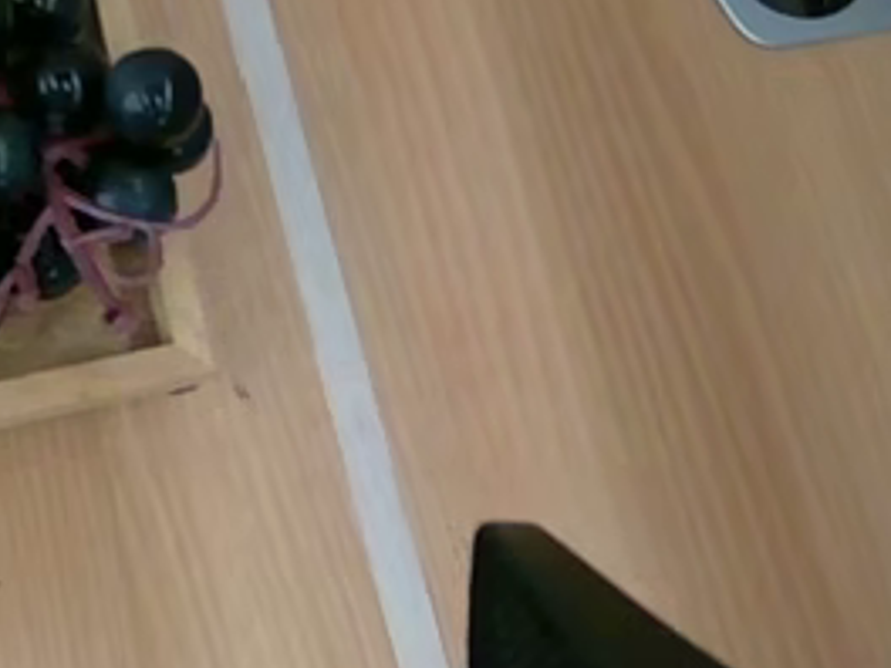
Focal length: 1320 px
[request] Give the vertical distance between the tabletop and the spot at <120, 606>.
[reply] 0 millimeters
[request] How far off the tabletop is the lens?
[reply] 310 millimeters
